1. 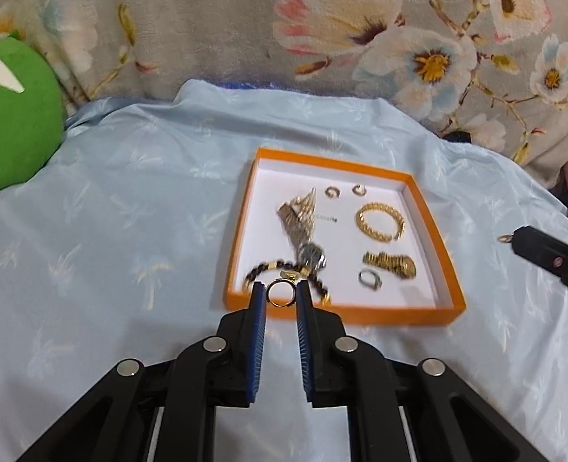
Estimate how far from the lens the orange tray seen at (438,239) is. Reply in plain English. Somewhere near 10.8 inches.
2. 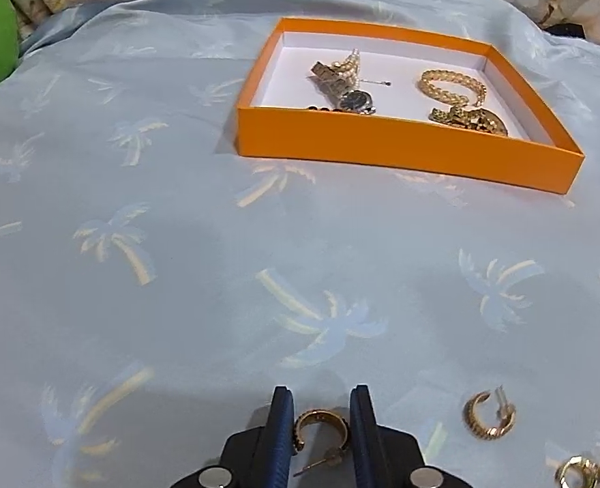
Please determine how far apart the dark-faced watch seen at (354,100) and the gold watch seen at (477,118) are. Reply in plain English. ~3.4 inches
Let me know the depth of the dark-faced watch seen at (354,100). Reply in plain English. 10.6 inches or so.
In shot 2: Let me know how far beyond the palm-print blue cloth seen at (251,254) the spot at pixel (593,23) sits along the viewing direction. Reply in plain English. Depth difference is 10.5 inches.
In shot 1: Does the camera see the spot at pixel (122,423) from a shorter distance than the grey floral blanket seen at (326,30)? Yes
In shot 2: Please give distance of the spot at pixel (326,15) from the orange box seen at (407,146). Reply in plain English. About 9.6 inches.
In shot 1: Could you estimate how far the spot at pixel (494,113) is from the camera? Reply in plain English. It's roughly 16.6 inches from the lens.
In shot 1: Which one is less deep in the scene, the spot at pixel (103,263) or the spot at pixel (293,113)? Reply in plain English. I'd say the spot at pixel (103,263).
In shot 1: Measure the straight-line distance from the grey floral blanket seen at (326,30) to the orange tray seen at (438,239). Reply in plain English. Roughly 12.3 inches in a straight line.
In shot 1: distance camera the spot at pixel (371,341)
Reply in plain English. That's 8.4 inches.
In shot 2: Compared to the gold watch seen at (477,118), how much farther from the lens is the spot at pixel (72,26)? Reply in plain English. 6.3 inches farther.
